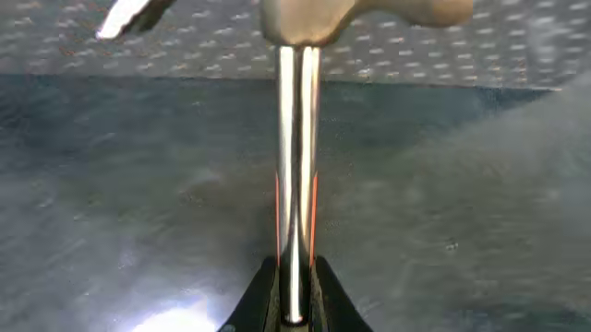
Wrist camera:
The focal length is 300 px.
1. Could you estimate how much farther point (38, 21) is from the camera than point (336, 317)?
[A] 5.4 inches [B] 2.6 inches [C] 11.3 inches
[A] 5.4 inches
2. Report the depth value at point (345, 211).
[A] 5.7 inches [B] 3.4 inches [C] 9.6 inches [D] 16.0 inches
[C] 9.6 inches
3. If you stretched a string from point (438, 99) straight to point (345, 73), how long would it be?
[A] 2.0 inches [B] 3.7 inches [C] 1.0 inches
[B] 3.7 inches
